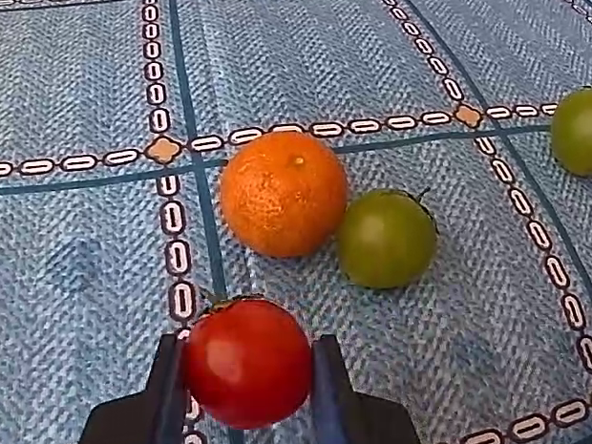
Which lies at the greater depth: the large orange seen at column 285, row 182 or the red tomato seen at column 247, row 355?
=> large orange
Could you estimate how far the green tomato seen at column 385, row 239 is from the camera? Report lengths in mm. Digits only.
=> 165
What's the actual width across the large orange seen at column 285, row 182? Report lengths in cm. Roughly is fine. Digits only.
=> 4
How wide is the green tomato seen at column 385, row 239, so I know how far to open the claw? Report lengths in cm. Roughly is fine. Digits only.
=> 3
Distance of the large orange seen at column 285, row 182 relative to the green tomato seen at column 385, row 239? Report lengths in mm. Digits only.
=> 33
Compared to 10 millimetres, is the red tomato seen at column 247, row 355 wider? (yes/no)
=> yes
